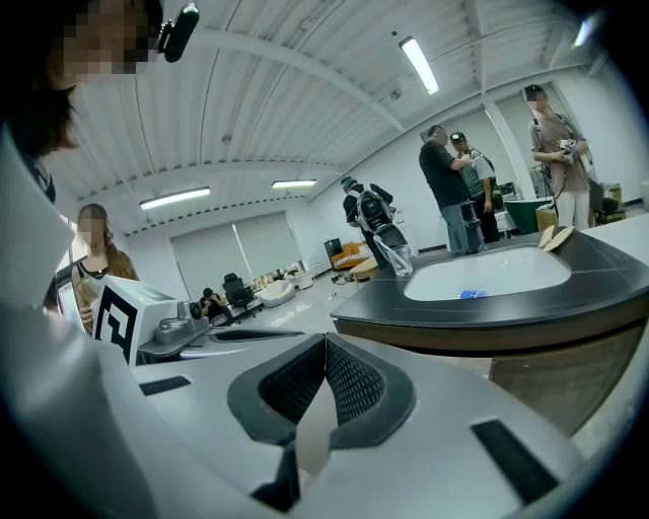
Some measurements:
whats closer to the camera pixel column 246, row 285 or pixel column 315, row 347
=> pixel column 315, row 347
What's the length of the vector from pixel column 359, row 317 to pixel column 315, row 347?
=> 0.31 m
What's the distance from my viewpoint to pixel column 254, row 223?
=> 4.22 m
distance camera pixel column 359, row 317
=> 0.38 m
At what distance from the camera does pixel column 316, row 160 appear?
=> 3.24 m
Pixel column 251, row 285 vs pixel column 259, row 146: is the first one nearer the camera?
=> no
